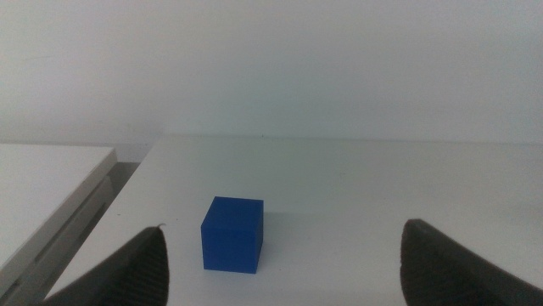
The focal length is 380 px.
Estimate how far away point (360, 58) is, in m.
0.58
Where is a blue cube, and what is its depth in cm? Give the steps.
Position in the image: (232, 224)
Edge pixels: (229, 270), (234, 198)
Size in pixels = sqrt((234 - 229)^2 + (270 - 198)^2) = 72 px
True size: about 6.8 cm
Depth = focal length * true size / size in pixels = 380 * 6.8 / 72 = 35.9 cm
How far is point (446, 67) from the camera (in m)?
0.58
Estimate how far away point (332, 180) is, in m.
0.52
